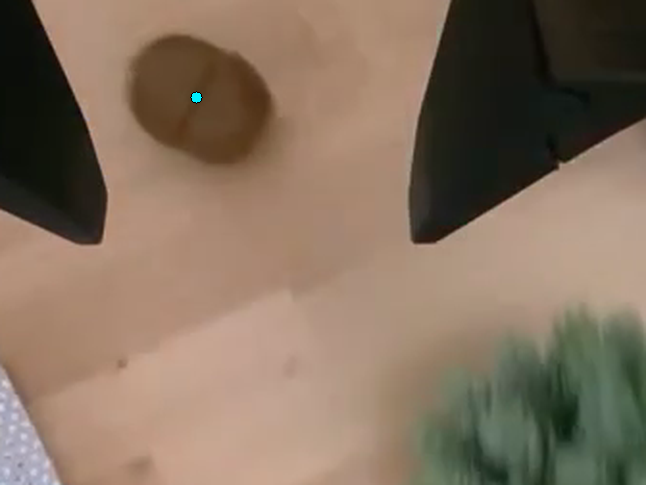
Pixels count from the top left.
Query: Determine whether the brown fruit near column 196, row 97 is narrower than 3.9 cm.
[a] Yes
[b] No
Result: [b]
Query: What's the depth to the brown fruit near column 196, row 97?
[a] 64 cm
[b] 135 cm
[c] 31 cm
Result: [c]
